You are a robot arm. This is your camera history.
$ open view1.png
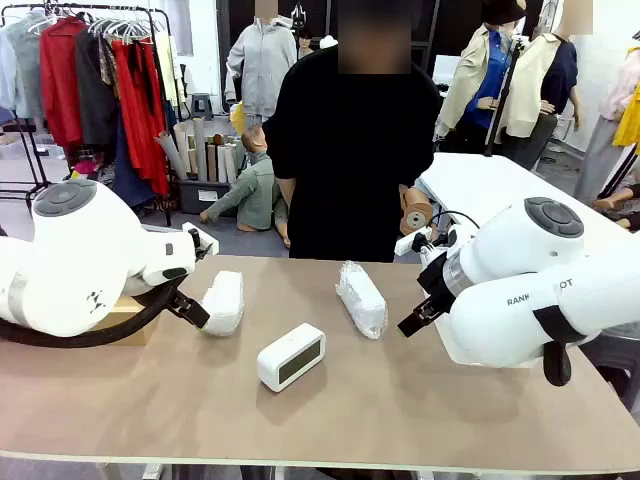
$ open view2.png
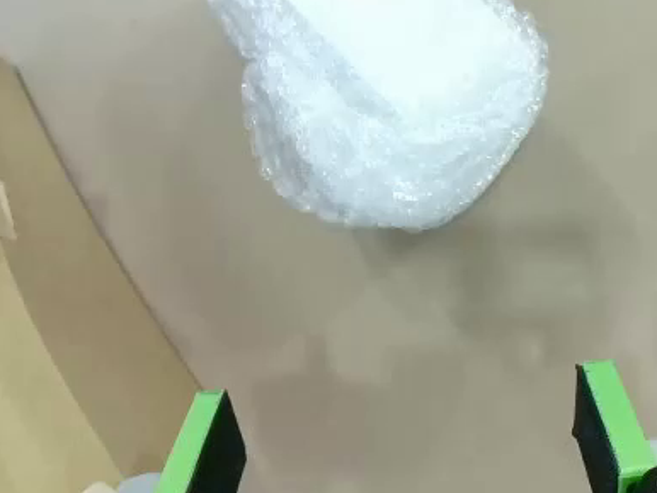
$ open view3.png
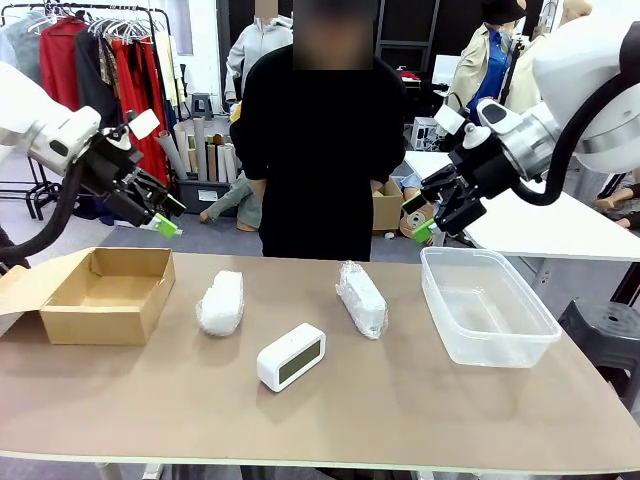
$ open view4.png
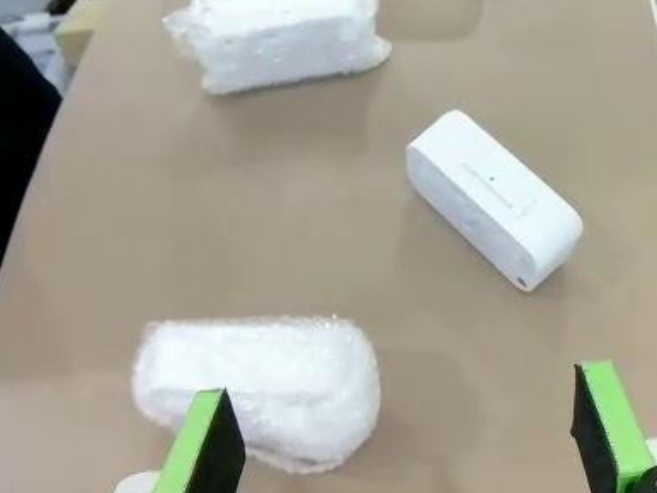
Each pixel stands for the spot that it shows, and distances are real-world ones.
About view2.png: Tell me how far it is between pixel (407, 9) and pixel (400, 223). Around 6.4 centimetres, point to point.
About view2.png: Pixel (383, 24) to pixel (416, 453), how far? ~16.8 centimetres
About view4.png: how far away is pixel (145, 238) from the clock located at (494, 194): Best guess: 28.5 centimetres.
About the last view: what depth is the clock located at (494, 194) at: Maybe 40.8 centimetres.
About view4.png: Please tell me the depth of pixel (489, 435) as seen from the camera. About 41.1 centimetres.
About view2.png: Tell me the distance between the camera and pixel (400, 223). 18.7 centimetres, roughly.
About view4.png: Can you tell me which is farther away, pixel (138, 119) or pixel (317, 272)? Pixel (138, 119), by depth.
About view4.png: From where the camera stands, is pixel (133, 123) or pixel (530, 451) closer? It looks like pixel (530, 451) is nearer.
